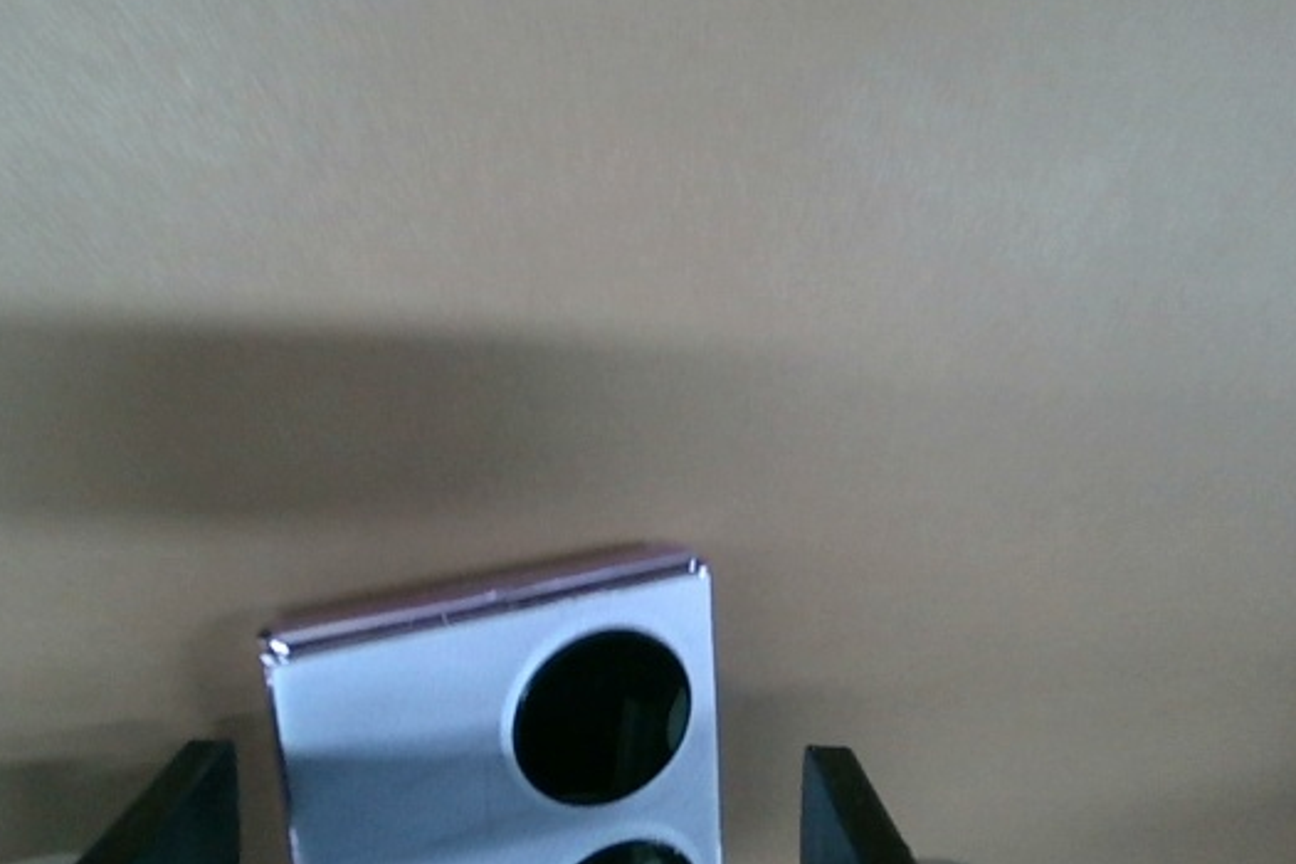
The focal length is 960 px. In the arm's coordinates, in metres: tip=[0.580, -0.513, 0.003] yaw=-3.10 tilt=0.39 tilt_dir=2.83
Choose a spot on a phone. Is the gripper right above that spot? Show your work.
Phone: at (406, 766)
Where the gripper would land: (522, 767)
Gap right in the image: about -0.021 m
Gap up in the image: about 0.010 m
Image right, in the arm's axes = (cos(yaw), sin(yaw)) = (cos(-3.10), sin(-3.10)) = (-0.999, -0.042)
Image up, in the arm's axes = (-sin(yaw), cos(yaw)) = (0.042, -0.999)
Move = gap right * image right + gap up * image up = -0.021 * (-0.999, -0.042) + 0.010 * (0.042, -0.999) = (0.021, -0.009) m
Target = tip + move = (0.580, -0.513) + (0.021, -0.009) = (0.601, -0.522) m
Distance to move = sqrt(0.021^2 + (-0.009)^2) = 0.023 m
Lined up (within 0.02 m)? 0.023 >= 0.02, so no
